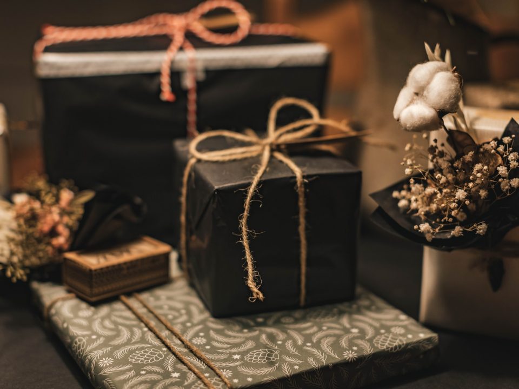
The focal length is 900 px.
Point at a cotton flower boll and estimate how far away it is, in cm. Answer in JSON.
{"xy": [424, 74], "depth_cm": 60.6}
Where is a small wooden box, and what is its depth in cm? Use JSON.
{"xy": [117, 269], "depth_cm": 69.5}
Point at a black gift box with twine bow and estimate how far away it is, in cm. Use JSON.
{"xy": [268, 229], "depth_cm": 66.5}
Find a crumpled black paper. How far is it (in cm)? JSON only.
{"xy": [109, 219], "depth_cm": 71.2}
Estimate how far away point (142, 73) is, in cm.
79.5
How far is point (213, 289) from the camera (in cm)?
66.9
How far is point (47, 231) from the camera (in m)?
0.719
